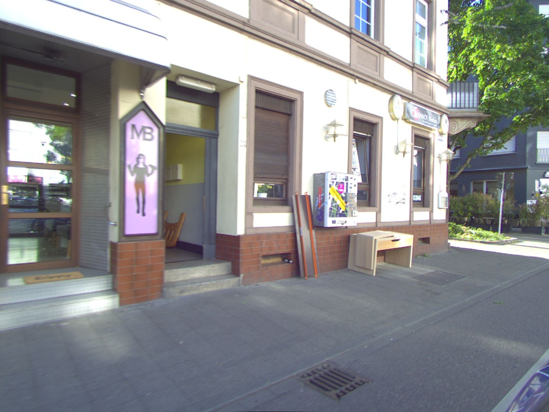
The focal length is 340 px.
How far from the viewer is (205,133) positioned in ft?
19.6

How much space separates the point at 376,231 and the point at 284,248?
7.40 feet

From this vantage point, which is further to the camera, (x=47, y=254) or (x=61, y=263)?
(x=47, y=254)

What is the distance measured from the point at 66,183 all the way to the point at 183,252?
248cm

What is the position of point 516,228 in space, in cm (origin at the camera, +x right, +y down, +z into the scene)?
(1532, 135, 2157)

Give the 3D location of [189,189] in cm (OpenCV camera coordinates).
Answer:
(-180, -34, 721)

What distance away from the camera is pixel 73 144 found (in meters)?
5.06

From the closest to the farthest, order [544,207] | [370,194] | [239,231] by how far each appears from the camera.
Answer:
[239,231] < [370,194] < [544,207]

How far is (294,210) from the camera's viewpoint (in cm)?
638

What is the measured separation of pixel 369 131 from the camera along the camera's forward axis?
26.9 feet

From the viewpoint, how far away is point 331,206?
6.53m

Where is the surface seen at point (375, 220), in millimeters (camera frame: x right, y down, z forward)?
(2396, 332, 8094)

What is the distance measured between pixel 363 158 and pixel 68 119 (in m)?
6.43

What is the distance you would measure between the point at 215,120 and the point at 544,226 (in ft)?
68.4

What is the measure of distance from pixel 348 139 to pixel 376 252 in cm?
267

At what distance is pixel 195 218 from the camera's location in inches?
276

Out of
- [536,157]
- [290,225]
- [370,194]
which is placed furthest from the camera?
[536,157]

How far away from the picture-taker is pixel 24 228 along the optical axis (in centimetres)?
919

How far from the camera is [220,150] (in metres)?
6.09

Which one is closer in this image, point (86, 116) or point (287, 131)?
point (86, 116)

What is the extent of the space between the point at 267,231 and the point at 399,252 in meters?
3.80

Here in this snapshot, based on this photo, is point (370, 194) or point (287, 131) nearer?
point (287, 131)

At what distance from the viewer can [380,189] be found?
326 inches
